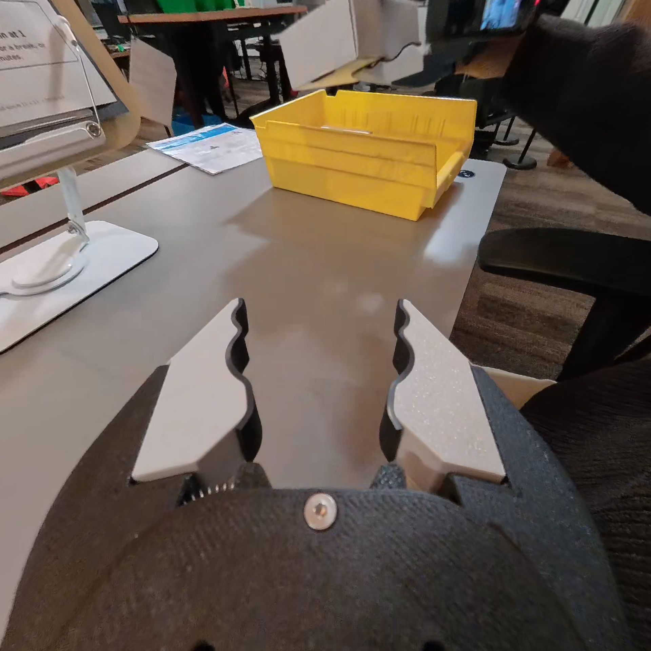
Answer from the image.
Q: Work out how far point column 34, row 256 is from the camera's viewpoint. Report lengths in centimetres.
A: Somewhere near 36.6 cm.
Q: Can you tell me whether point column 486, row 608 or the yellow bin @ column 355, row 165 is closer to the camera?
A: Point column 486, row 608 is closest.
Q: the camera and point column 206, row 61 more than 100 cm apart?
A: Yes.
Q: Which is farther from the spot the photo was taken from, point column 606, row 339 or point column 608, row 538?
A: Point column 606, row 339 lies farther out.
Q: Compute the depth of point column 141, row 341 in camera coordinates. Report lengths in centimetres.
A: Looks like 27.2 cm.
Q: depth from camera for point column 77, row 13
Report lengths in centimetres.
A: Looks like 26.0 cm.
